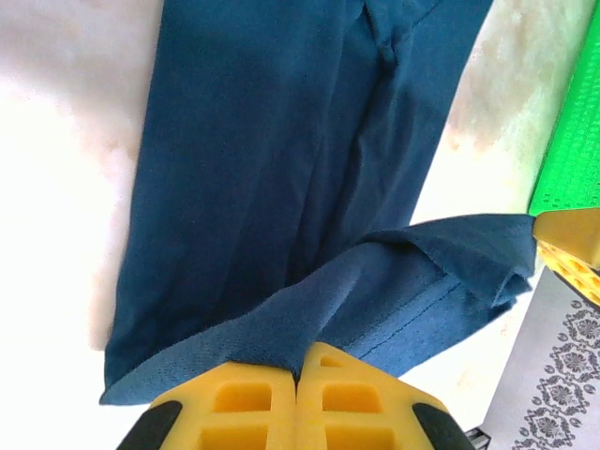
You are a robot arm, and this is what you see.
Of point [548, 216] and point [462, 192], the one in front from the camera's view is point [548, 216].
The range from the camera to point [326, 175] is 23.4 cm.
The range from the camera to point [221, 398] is 7.0 cm.
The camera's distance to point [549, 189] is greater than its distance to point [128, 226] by 27.5 cm.
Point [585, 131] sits 41.8 cm from the camera.
